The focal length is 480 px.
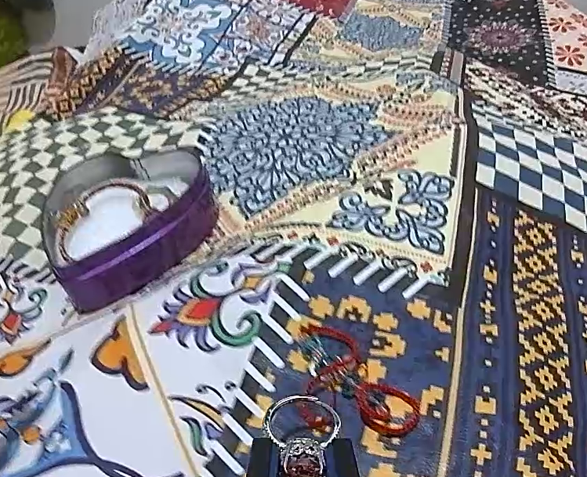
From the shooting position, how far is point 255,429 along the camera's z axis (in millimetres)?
144

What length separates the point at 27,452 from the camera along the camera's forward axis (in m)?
0.136

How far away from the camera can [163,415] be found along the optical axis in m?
0.149

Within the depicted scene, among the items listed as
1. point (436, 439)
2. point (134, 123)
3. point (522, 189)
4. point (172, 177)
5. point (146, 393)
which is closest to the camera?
point (436, 439)

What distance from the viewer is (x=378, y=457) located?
132 millimetres

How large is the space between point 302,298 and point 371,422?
0.058 meters

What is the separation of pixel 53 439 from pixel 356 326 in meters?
0.116

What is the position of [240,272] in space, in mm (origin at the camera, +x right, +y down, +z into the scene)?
(-21, 13, 195)

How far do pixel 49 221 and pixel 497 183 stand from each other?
0.249m

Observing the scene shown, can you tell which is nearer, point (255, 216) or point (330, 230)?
point (330, 230)

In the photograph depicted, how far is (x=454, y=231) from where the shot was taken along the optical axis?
0.210m

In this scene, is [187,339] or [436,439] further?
[187,339]

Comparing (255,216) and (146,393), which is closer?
(146,393)

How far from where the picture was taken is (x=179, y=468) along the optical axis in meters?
0.133

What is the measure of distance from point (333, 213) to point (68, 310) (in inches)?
5.92

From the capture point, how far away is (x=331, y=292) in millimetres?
187

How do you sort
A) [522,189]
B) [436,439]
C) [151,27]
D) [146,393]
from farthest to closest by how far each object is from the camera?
[151,27] > [522,189] > [146,393] > [436,439]

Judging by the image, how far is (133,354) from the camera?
0.170 m

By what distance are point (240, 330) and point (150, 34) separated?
1.554 ft

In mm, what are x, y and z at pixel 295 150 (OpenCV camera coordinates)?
(1, -56, 304)

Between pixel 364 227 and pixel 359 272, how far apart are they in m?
0.025

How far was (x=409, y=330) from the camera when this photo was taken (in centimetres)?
17.3

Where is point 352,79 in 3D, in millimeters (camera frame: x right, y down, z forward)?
(49, -136, 394)
